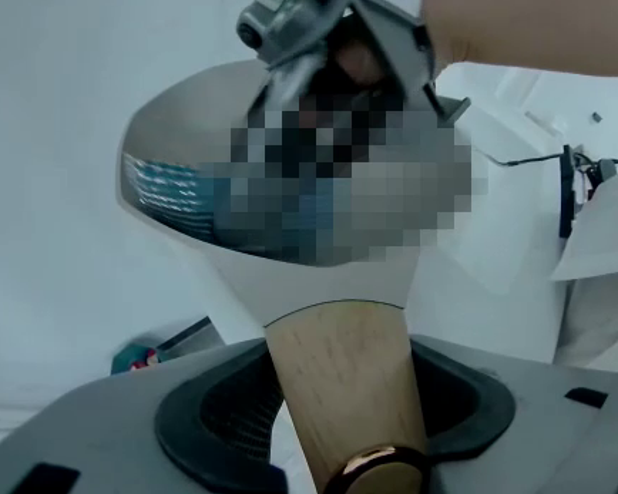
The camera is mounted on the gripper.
How far away does the spot at <284, 160> sit from the point where this was shot?
Answer: I'd estimate 8.9 cm.
Report the depth value at the spot at <388, 385>.
Answer: Maybe 7.5 cm.
The spot at <182, 202> or the spot at <221, 363>: which one is farther away from the camera?
Answer: the spot at <182, 202>
How much distance lies between the spot at <388, 385> and the spot at <234, 241>, point to point?
Answer: My estimate is 10.4 cm.
Out of the spot at <234, 241> and the spot at <322, 319>, which one is the farther away?
Answer: The spot at <234, 241>, it's more distant.
